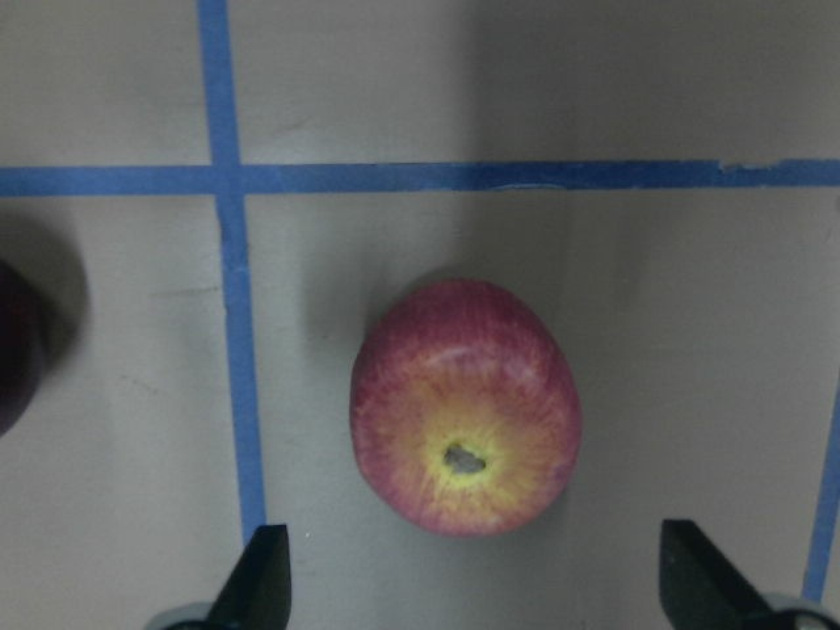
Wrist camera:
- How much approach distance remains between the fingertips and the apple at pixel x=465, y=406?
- About 1.3 centimetres along the axis.
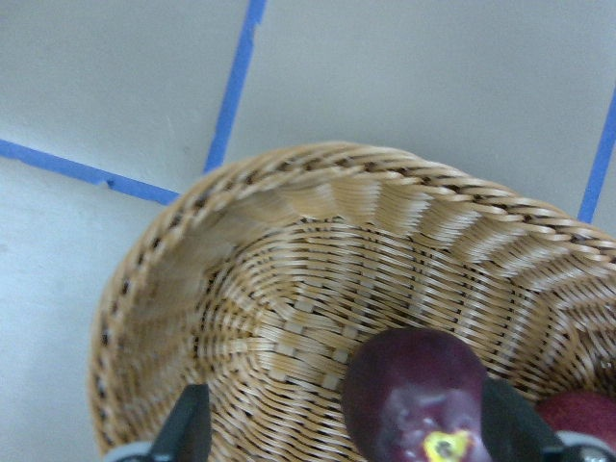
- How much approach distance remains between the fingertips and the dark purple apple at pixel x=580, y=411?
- About 7.7 centimetres along the axis.
